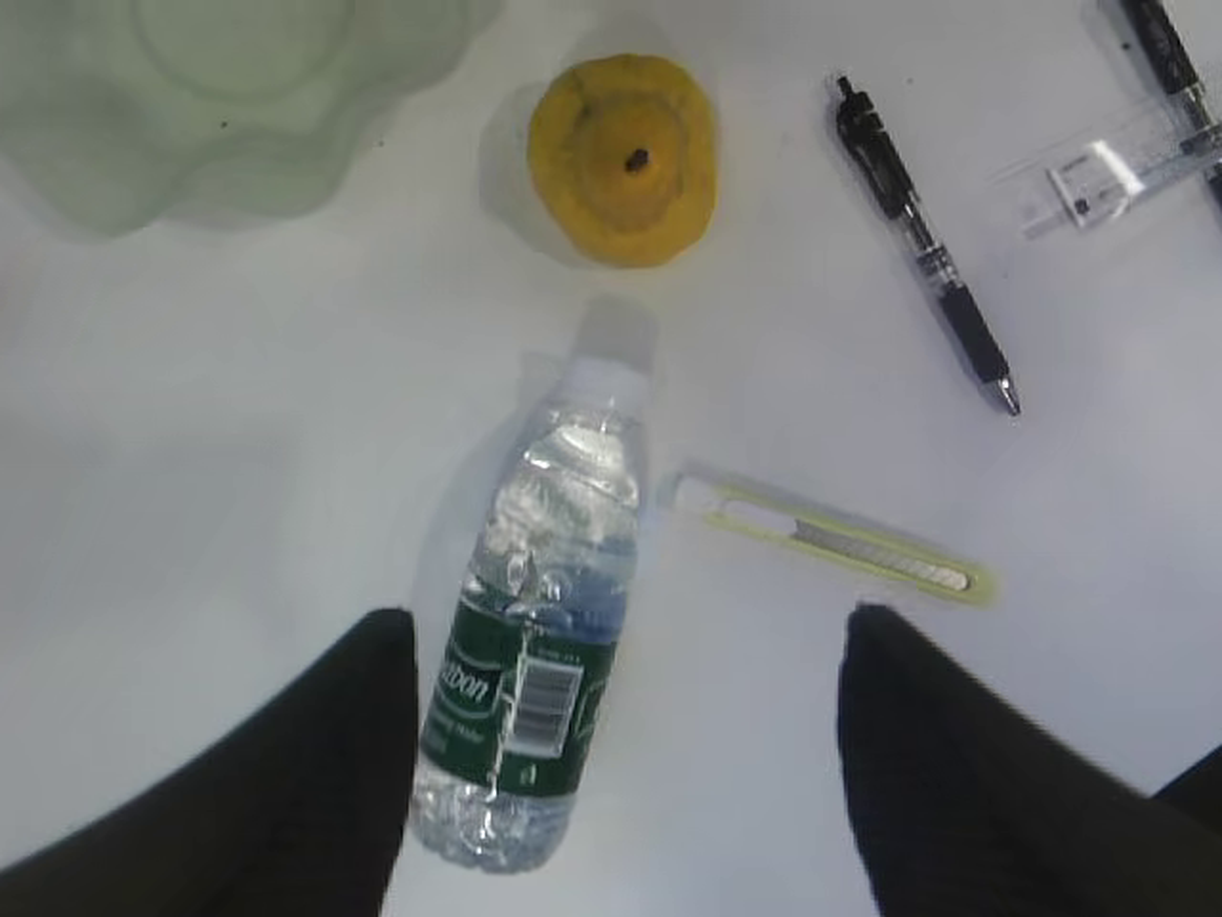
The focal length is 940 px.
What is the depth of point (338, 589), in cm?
37.9
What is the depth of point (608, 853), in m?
0.375
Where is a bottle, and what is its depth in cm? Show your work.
Position in the image: (533, 648)
Endpoints: (471, 867), (620, 312)
Span in pixels = sqrt((620 - 471)^2 + (867 - 312)^2) = 575 px
Actual span: about 21.0 cm
Depth = focal length * actual span / span in pixels = 940 * 21.0 / 575 = 34.3 cm
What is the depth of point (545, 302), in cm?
37.8
